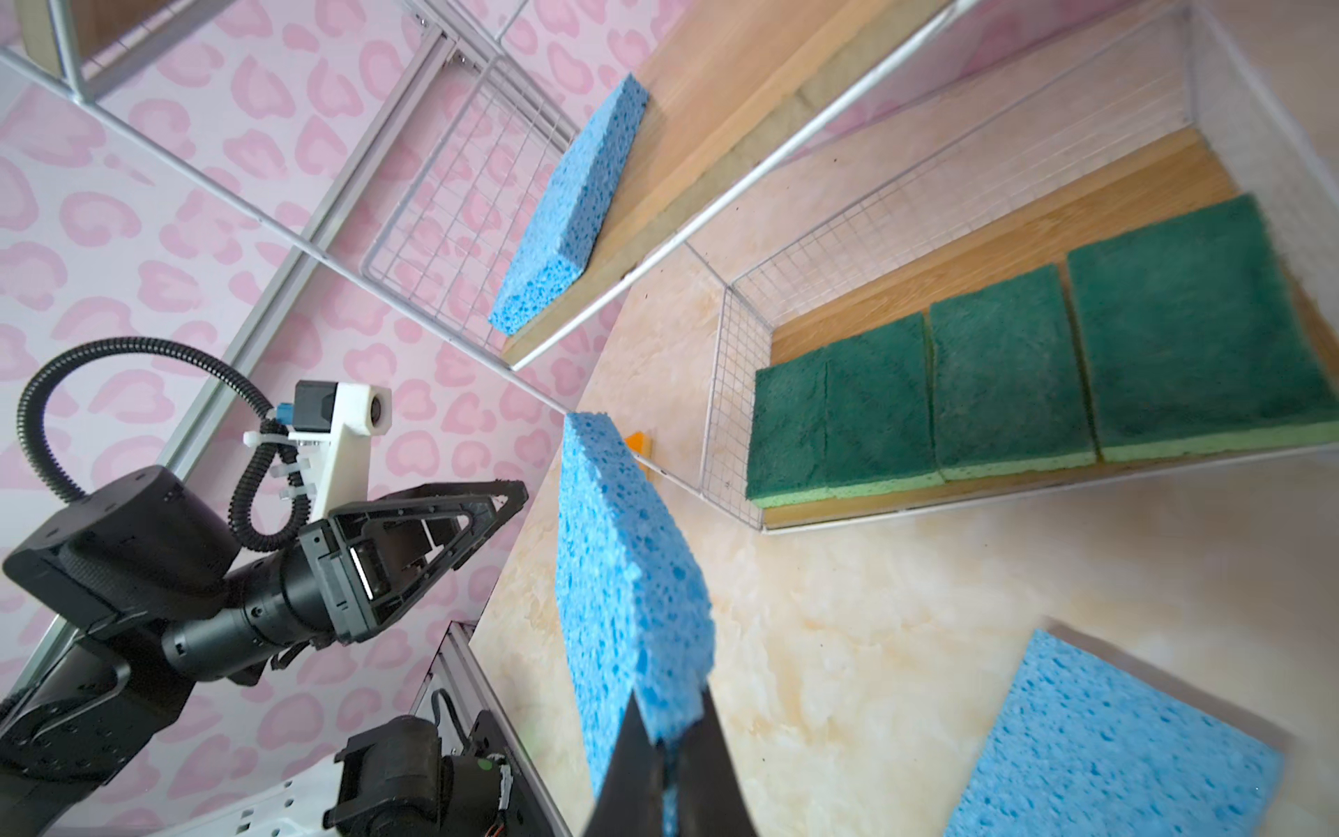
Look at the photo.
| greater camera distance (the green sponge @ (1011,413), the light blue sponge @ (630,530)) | the green sponge |
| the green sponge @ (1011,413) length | 11.5 centimeters |
